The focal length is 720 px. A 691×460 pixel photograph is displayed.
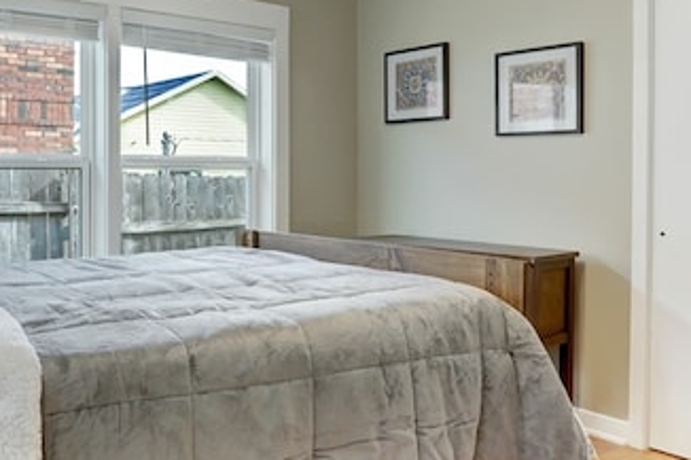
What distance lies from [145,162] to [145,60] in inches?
20.5

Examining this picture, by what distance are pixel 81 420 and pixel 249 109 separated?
2899mm

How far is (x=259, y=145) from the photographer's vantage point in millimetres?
4063

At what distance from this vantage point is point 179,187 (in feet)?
12.3

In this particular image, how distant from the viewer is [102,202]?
11.0ft

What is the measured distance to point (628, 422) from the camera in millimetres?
3300

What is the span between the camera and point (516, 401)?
206 cm

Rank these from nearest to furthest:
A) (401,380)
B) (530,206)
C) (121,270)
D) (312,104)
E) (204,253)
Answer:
1. (401,380)
2. (121,270)
3. (204,253)
4. (530,206)
5. (312,104)

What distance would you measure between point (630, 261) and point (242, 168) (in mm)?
1994

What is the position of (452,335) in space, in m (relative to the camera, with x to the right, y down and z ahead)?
(0.27, 0.27, 1.95)

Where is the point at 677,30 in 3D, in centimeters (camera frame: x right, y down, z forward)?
(132, -82, 306)

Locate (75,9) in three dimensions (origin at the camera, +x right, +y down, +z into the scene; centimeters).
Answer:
(-126, -103, 316)

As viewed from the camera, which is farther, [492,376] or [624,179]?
[624,179]

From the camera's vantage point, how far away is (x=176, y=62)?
3.66 metres

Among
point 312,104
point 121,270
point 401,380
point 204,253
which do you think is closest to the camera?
point 401,380

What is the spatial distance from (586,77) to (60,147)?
2437mm

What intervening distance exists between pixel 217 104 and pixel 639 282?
2235mm

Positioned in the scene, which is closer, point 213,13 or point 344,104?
point 213,13

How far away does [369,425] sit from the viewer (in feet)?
5.73

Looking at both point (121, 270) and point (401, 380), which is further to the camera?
point (121, 270)

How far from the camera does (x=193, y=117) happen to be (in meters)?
3.80

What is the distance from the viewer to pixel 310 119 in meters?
4.19

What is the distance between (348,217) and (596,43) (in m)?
1.75
